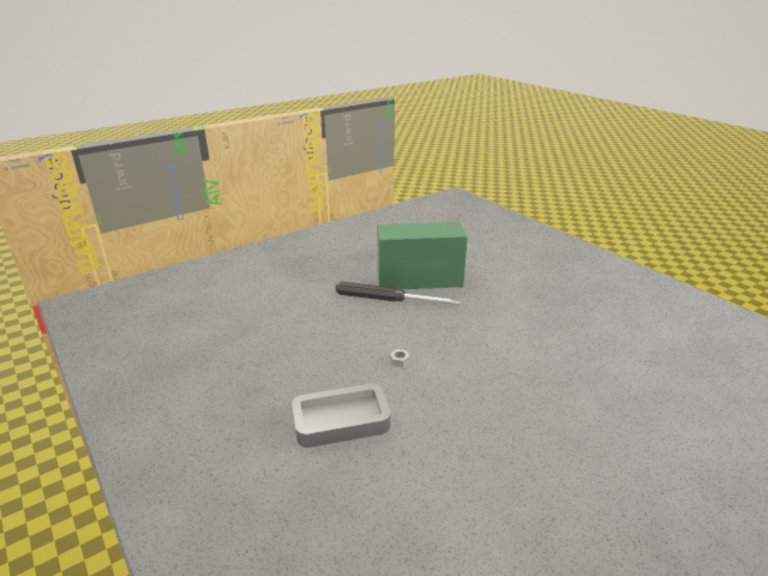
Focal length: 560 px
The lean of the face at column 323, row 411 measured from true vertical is 89°.
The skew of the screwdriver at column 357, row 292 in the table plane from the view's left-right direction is 13°.
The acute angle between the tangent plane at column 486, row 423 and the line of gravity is 90°.
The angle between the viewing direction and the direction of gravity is 60°.
